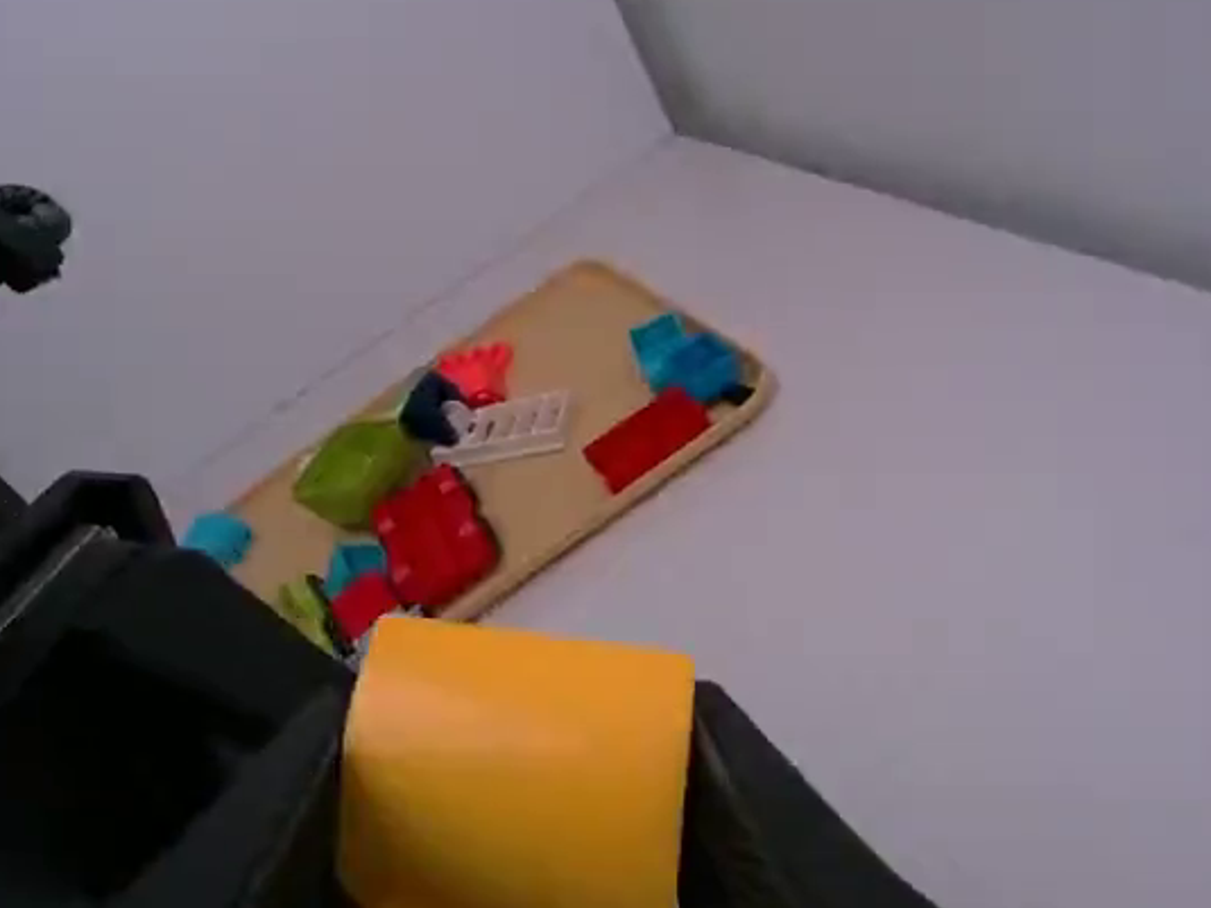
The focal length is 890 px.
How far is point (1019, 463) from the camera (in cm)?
37.4
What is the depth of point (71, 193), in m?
0.68
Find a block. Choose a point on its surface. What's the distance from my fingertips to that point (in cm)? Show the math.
Where the fingertips would meet: at (523, 737), depth ~ 9.5 cm
Block: at (514, 775), depth ~ 7.9 cm
Ahead = object depth - fingertip depth = 7.9 - 9.5 = -1.6 cm
Right of the fingertips ~ -0.1 cm
Down from the fingertips ~ -0.3 cm
Distance = sqrt(ahead**2 + right**2 + down**2) = sqrt((-1.6)**2 + (-0.1)**2 + (-0.3)**2) = 1.6 cm
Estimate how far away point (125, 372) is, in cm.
74.7
